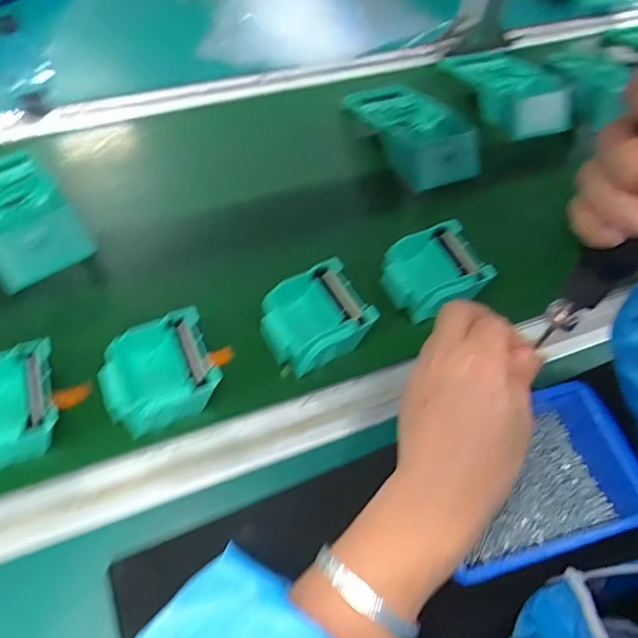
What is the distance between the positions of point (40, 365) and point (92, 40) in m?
0.725

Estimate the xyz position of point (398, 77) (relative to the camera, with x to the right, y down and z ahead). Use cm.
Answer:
(10.7, -32.6, 67.3)

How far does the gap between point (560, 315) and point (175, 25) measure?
0.703 metres

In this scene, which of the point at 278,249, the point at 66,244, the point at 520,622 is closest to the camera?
the point at 520,622

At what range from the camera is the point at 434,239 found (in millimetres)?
476

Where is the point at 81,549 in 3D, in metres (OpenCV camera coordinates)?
(-0.163, 0.158, 0.343)

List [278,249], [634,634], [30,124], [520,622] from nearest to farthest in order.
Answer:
[634,634] → [520,622] → [278,249] → [30,124]

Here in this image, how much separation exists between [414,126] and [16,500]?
0.531m

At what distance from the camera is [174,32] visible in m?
0.739

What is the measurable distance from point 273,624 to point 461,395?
0.145 meters

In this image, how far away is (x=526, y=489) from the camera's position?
0.357m

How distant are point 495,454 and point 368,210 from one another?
33.7cm

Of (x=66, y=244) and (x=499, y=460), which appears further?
(x=66, y=244)

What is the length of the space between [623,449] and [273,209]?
14.25 inches

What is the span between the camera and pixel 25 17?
0.769m

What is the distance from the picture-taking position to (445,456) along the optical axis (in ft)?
0.905

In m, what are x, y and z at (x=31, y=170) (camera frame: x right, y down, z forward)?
(-0.285, -0.147, 0.496)

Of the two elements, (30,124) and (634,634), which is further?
(30,124)

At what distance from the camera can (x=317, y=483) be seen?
38.4cm

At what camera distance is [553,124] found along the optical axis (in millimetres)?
667

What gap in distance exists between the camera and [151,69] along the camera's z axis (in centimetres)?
82.5

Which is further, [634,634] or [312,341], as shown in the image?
[312,341]

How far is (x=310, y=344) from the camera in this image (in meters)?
0.412
